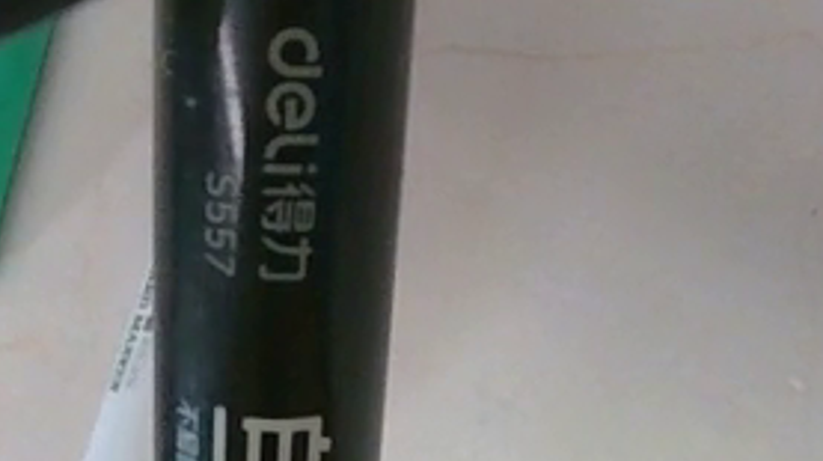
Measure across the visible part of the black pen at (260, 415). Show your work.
True size ≈ 1.4 cm
Opposite edges: (157, 408), (383, 424)
Apparent size = √((383 - 157)² + (424 - 408)²) = 227 px
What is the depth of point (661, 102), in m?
0.166
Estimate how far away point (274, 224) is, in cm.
6.5
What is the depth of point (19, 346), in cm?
21.6
